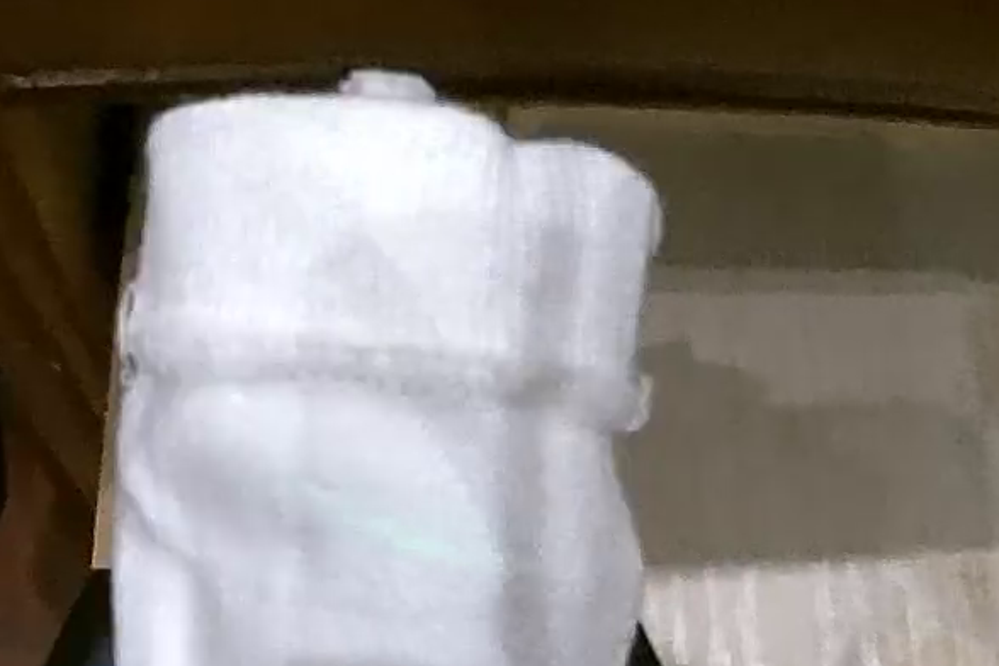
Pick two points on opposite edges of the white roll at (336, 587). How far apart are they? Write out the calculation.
True size ≈ 5.0 cm
Opposite edges: (108, 569), (640, 612)
Apparent size = √((640 - 108)² + (612 - 569)²) = 534 px
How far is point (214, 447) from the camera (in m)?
0.09
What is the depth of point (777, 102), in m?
0.18
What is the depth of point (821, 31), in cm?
15.4
